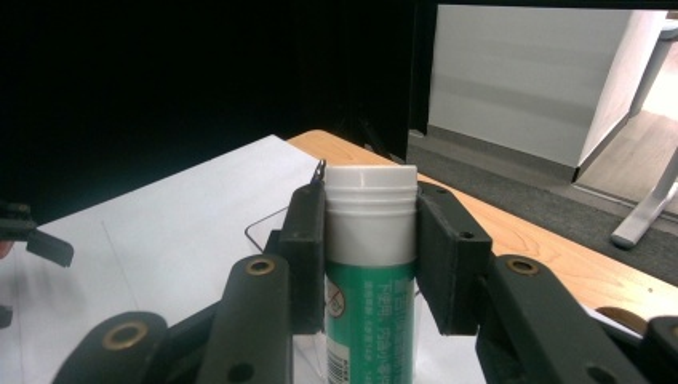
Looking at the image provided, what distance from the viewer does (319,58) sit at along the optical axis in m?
1.277

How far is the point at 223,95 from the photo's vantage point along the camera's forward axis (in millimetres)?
1038

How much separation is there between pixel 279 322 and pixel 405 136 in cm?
138.9

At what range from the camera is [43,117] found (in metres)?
0.752

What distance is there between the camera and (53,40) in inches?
28.41

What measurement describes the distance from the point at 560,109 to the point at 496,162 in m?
0.371

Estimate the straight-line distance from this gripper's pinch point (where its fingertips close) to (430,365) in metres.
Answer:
0.208

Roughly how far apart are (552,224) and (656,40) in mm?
1163

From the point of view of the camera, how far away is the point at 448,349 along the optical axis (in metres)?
0.275

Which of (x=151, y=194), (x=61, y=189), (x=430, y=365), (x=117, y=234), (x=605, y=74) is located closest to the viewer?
(x=430, y=365)

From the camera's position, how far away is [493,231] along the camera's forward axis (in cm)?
41.1

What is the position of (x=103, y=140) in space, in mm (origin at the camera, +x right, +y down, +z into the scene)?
(-576, -125, 845)

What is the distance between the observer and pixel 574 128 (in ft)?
4.616

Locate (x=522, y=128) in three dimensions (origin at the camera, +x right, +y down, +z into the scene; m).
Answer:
(0.835, -0.283, 1.573)

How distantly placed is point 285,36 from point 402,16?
39.7 centimetres

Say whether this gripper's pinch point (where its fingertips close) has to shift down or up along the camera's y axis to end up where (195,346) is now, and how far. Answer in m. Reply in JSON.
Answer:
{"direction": "down", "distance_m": 0.022}

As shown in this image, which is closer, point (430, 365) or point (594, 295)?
point (430, 365)

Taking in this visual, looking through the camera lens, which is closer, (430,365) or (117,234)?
(430,365)

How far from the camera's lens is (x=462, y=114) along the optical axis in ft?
5.826

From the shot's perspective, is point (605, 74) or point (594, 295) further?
point (605, 74)

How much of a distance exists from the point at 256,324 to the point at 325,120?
4.603 feet

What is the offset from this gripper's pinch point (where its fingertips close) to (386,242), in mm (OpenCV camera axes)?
(3, 6, -25)

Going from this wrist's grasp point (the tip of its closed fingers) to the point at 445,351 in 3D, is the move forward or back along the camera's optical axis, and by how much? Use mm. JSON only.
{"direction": "forward", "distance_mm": 161}

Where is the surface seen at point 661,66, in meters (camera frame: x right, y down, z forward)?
(1.689, -0.653, 1.810)

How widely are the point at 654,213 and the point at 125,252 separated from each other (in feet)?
5.323

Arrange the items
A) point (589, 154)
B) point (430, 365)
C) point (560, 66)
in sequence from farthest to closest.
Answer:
point (589, 154)
point (560, 66)
point (430, 365)

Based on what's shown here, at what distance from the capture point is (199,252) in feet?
1.293
